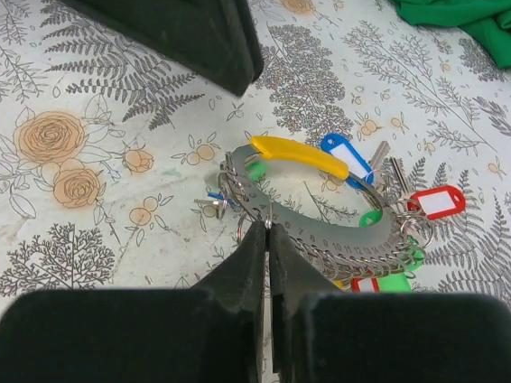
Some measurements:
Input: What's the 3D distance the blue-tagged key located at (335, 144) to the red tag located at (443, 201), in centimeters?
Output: 9.0cm
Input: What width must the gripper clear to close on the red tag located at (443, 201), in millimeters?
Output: 22mm
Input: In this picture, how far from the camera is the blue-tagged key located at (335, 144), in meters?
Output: 0.261m
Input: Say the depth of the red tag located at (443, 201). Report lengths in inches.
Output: 10.1in
